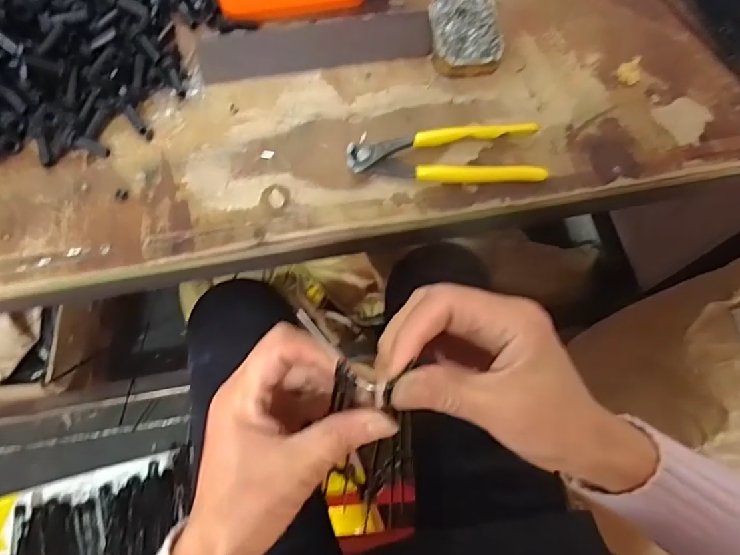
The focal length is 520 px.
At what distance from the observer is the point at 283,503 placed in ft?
0.862

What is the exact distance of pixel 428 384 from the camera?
23.7 centimetres

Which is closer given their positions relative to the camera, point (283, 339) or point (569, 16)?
point (283, 339)

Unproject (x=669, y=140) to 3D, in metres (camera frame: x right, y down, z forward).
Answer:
(0.257, -0.119, 0.460)

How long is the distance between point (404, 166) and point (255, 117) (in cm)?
14.4

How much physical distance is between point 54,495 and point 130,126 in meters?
0.874

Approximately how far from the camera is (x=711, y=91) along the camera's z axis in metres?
0.477

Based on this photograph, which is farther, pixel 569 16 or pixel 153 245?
pixel 569 16

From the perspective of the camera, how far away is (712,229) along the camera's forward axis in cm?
85.1

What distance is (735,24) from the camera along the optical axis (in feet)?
1.610

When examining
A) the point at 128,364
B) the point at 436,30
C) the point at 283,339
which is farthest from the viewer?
the point at 128,364

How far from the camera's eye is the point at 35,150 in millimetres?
437

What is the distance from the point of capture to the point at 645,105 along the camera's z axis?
1.547 feet

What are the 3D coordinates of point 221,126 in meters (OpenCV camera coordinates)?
(-0.137, -0.137, 0.459)

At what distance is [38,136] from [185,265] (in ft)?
0.595

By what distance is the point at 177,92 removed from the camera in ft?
1.526

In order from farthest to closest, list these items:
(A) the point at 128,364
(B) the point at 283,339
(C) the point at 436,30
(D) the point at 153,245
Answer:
(A) the point at 128,364 > (C) the point at 436,30 > (D) the point at 153,245 > (B) the point at 283,339

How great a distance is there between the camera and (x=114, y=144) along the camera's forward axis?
0.445 metres

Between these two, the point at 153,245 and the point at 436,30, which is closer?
the point at 153,245

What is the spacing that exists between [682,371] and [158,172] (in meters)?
0.594

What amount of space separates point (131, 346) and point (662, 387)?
3.257 ft

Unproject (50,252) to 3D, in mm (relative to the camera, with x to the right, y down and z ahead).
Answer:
(-264, -21, 411)

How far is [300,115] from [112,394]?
0.752 meters
